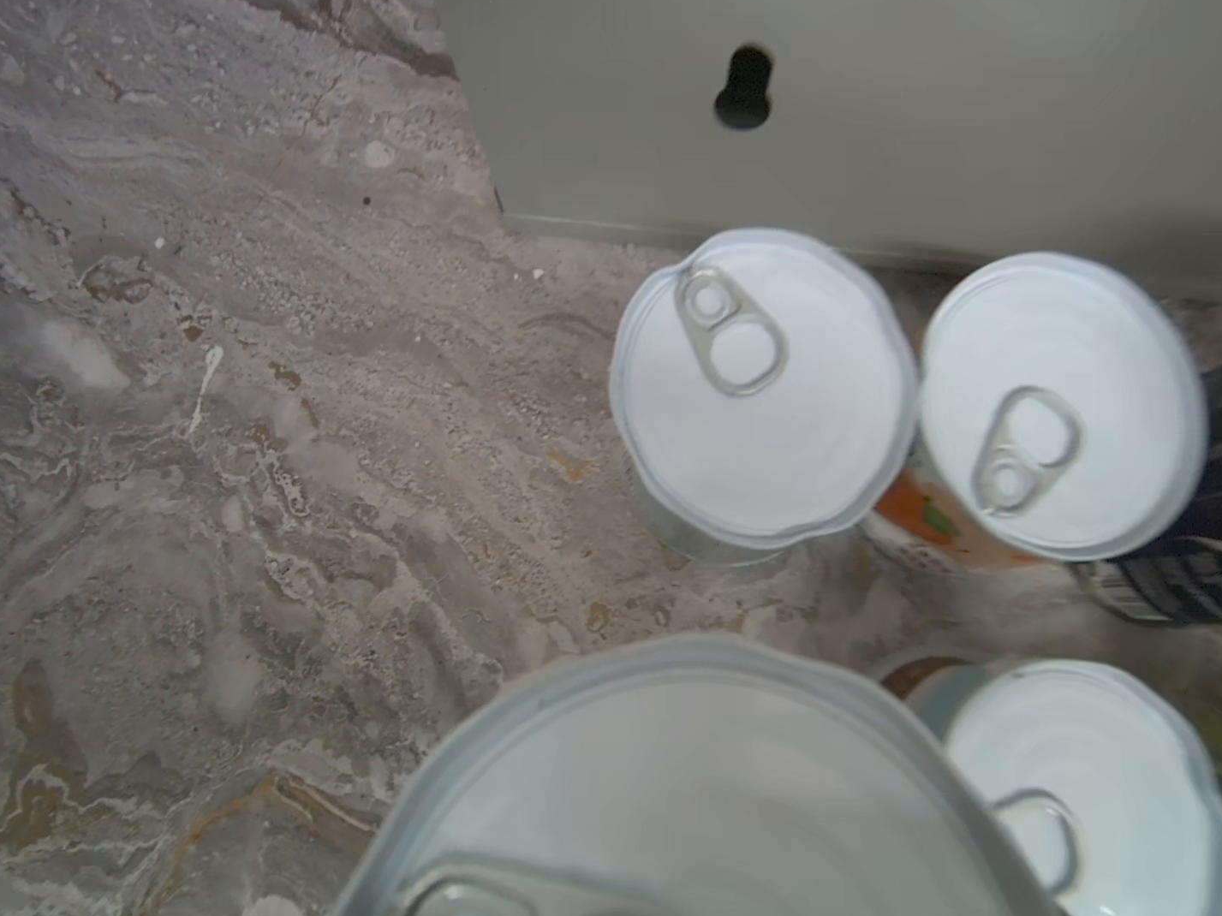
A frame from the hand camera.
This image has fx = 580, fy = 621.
> What's the camera depth reading for the keyhole at x=740, y=105? Answer in centimetres. Answer in a sentence.
The camera sees the keyhole at x=740, y=105 at a depth of 16.2 cm.
> For a two-finger grasp, how wide is the silver pull-tab lid at x=740, y=344? Answer in centimetres. Answer in a sentence.
The physical width of the silver pull-tab lid at x=740, y=344 comes out to 2.0 cm.
> Roughly how far is the silver pull-tab lid at x=740, y=344 from the keyhole at x=740, y=105 in the actual scene? Answer in centimetres. Answer in a sentence.
A straight line from the silver pull-tab lid at x=740, y=344 to the keyhole at x=740, y=105 would be 6.9 cm long.
> Longest side of the silver pull-tab lid at x=740, y=344 — how long? Answer in centimetres. Answer in a sentence.
Judging from the image, the silver pull-tab lid at x=740, y=344 is about 3.4 cm long.
> If I'm looking through this camera, how far away is the silver pull-tab lid at x=740, y=344? Answer in centimetres. Answer in a sentence.
Measured from the camera, the silver pull-tab lid at x=740, y=344 is 14.4 cm away.
